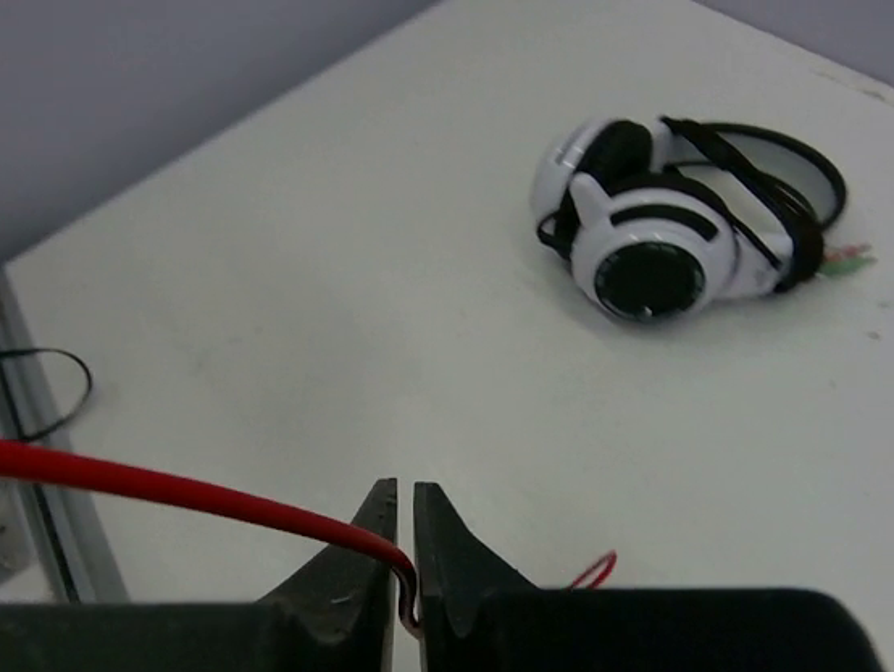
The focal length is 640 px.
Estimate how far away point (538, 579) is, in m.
0.368
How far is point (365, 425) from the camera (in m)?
0.443
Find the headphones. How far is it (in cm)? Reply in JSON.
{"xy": [654, 246], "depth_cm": 37.1}
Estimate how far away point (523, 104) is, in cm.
58.5
